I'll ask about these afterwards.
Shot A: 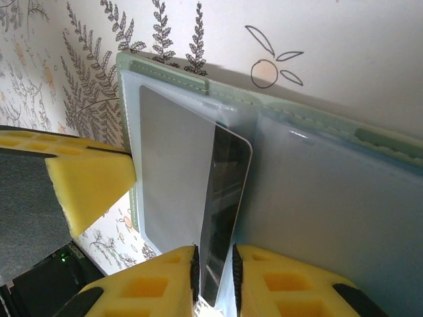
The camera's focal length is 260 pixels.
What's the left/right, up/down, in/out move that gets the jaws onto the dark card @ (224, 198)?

Right 3 mm, up 23 mm, forward 3 mm.

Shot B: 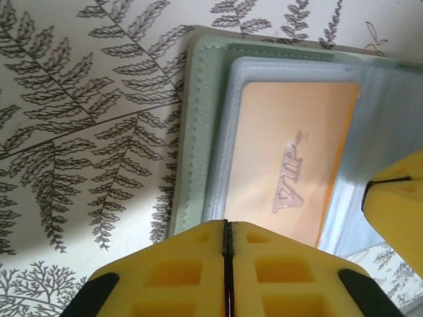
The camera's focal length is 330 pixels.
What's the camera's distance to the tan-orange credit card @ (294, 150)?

Roughly 122 mm.

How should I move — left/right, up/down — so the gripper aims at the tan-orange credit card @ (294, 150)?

Right 25 mm, up 7 mm.

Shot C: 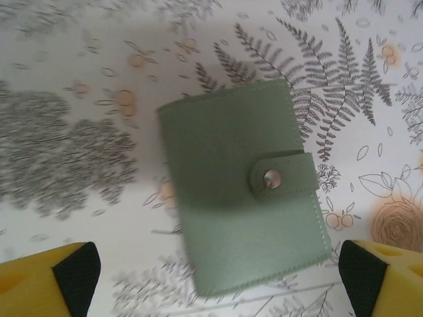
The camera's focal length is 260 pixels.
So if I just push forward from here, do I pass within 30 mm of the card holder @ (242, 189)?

Yes.

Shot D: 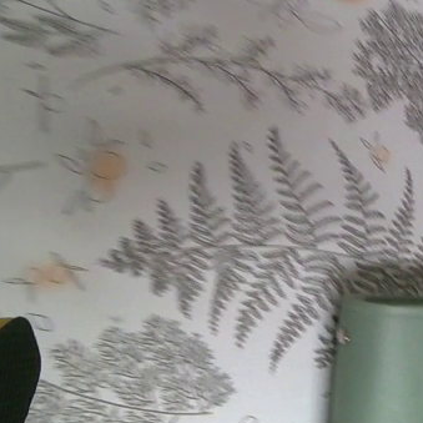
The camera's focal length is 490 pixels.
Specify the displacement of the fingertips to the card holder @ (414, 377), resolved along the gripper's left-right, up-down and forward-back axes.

Right 60 mm, down 95 mm, forward 70 mm.

